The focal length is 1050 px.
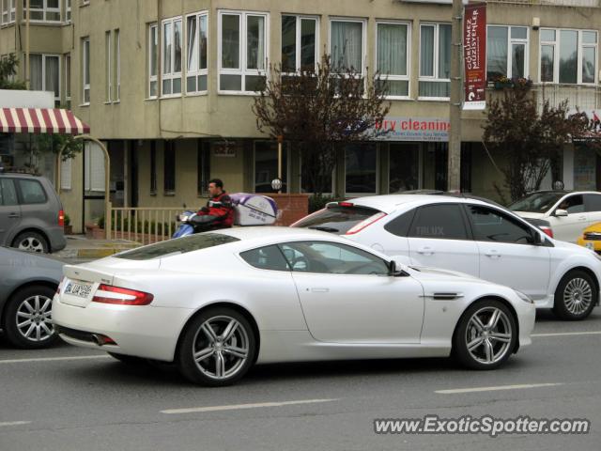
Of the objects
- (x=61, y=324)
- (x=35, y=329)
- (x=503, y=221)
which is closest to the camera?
(x=61, y=324)

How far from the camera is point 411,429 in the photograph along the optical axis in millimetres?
7504

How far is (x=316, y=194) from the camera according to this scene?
92.6 ft

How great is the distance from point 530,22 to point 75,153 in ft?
48.6

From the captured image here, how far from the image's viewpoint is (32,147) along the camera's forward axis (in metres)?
26.2

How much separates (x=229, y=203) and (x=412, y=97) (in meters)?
14.4

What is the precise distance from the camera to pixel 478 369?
990cm

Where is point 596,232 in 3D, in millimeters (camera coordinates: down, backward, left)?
(132, -19781, -5569)

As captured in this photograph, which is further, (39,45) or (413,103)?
(39,45)

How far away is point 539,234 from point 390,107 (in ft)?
51.3

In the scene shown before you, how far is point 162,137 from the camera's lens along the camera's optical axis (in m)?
29.5

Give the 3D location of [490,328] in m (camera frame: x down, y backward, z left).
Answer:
(0.97, -9.93, -1.79)

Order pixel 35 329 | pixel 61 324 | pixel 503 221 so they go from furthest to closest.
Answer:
pixel 503 221, pixel 35 329, pixel 61 324

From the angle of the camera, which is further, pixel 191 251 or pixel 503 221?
pixel 503 221

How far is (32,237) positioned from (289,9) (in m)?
11.2

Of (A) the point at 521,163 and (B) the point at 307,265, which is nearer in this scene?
(B) the point at 307,265

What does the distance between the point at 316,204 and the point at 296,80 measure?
3.37 metres

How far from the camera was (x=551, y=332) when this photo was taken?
41.6 ft

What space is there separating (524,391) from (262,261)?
2501 millimetres

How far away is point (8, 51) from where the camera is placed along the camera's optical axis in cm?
3991

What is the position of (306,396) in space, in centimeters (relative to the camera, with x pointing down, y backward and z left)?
(140, -864, -5)

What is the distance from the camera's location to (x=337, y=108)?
88.2 feet

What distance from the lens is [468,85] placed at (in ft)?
83.0
